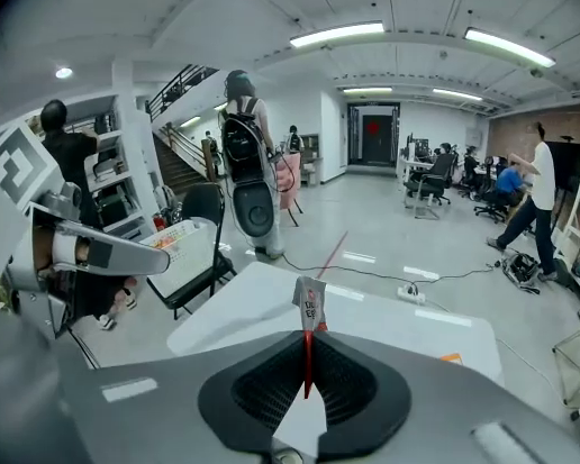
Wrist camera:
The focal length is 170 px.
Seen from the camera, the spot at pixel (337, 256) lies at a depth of 4.8 ft.
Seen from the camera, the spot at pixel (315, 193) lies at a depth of 11.4 ft.
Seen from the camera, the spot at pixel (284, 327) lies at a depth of 1.5 ft.
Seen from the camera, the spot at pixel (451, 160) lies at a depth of 5.4 ft.
